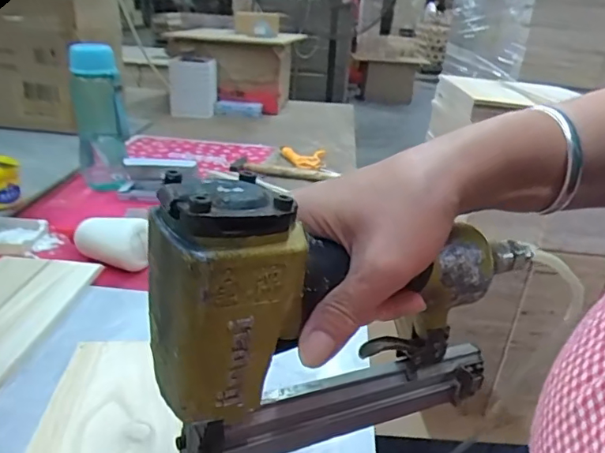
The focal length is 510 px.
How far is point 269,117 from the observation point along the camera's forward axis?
1.414 metres

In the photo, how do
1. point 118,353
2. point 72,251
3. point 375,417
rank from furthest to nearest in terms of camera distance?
point 72,251 → point 118,353 → point 375,417

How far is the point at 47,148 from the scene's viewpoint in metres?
1.081

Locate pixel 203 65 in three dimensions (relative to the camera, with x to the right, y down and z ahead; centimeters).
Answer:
(-27.1, -44.2, 139.6)

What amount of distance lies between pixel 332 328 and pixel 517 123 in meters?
0.146

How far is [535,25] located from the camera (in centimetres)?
174.3

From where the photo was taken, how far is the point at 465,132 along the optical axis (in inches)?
10.45

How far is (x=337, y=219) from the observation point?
0.809 feet

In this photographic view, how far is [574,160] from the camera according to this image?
0.272 meters

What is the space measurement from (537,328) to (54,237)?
689 mm

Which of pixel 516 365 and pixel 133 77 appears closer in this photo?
pixel 516 365

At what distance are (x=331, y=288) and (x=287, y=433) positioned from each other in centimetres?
9.4

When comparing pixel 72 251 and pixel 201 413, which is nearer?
pixel 201 413

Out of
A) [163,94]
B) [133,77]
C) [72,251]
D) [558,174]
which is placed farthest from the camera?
[133,77]

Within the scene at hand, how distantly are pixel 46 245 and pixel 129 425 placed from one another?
0.454 m

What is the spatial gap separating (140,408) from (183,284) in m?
0.172

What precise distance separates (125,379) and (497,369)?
0.601 metres

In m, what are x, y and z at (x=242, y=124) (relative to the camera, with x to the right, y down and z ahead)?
(-0.163, -0.276, 1.375)

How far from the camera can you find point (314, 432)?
29.4 cm

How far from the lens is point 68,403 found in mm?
331

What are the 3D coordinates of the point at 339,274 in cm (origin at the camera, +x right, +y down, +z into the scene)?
(1.8, 2.3, 24.8)

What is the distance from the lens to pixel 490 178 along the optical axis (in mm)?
265
